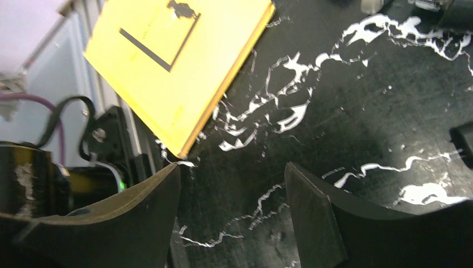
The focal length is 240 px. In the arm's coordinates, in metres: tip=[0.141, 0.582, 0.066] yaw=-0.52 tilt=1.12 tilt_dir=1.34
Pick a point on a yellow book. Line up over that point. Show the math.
Yellow book: pixel (168, 49)
Going straight down, the gripper lands at: (255, 167)
Gap right in the picture: about -0.080 m
Gap up in the picture: about 0.113 m
Picture right, in the arm's axes = (cos(yaw), sin(yaw)) = (cos(-0.52), sin(-0.52)) = (0.868, -0.497)
Picture up, in the arm's axes = (-sin(yaw), cos(yaw)) = (0.497, 0.868)
Move = gap right * picture right + gap up * picture up = -0.080 * (0.868, -0.497) + 0.113 * (0.497, 0.868) = (-0.013, 0.138) m
Target = tip + move = (0.141, 0.582) + (-0.013, 0.138) = (0.128, 0.720) m
Distance to move = sqrt((-0.013)^2 + 0.138^2) = 0.139 m
Lined up to begin with (within 0.02 m)? 0.139 >= 0.02, so no
